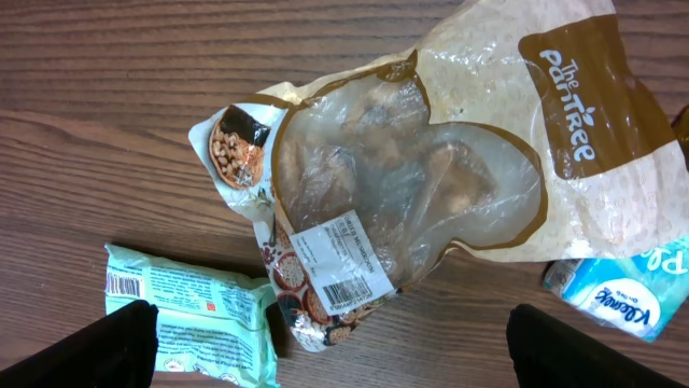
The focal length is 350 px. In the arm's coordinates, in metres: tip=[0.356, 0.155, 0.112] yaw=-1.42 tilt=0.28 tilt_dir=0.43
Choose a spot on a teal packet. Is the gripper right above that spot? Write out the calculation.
Teal packet: pixel (211, 302)
Going straight down, the gripper lands at: (354, 238)
Gap right in the picture ≈ -0.084 m
Gap up in the picture ≈ -0.048 m
Picture right, in the arm's axes = (cos(yaw), sin(yaw)) = (cos(-1.42), sin(-1.42)) = (0.150, -0.989)
Picture up, in the arm's axes = (-sin(yaw), cos(yaw)) = (0.989, 0.150)
Move = gap right · picture right + gap up · picture up = -0.084 · (0.150, -0.989) + (-0.048) · (0.989, 0.150) = (-0.060, 0.076) m
New position = tip + move = (0.356, 0.155) + (-0.060, 0.076) = (0.296, 0.231) m
Distance to move = √((-0.060)² + 0.076²) = 0.097 m
Lined up (within 0.02 m)? 0.097 ≥ 0.02, so no
